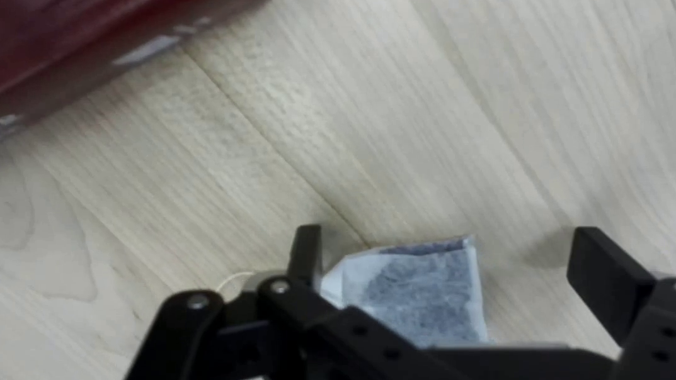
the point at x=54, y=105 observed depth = 0.137 m
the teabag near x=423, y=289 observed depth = 0.161 m
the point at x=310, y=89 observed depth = 0.147 m
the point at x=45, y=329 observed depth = 0.180 m
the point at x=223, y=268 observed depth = 0.169 m
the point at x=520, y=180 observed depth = 0.154 m
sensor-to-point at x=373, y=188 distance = 0.157 m
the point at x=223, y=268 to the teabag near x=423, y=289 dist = 0.072 m
